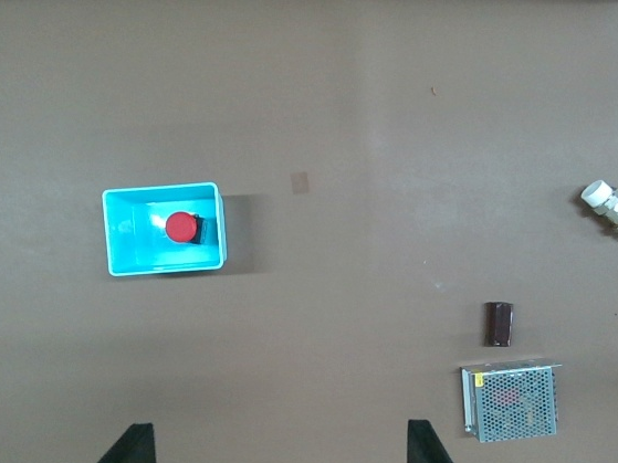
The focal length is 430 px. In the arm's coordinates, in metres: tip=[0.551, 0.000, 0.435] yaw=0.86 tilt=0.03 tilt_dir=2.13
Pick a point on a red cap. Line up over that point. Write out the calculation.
Red cap: pixel (180, 227)
Where the gripper would land: (301, 296)
Gap right in the image: about -0.145 m
Gap up in the image: about 0.098 m
Image right, in the arm's axes = (cos(yaw), sin(yaw)) = (cos(0.86), sin(0.86)) = (0.652, 0.758)
Image up, in the arm's axes = (-sin(yaw), cos(yaw)) = (-0.758, 0.652)
Move = gap right * image right + gap up * image up = -0.145 * (0.652, 0.758) + 0.098 * (-0.758, 0.652) = (-0.169, -0.046) m
Goal = tip + move = (0.551, 0.000) + (-0.169, -0.046) = (0.382, -0.046) m
Length of the move = sqrt((-0.169)^2 + (-0.046)^2) = 0.175 m
Lined up before the move (within 0.02 m)? 0.175 >= 0.02, so no
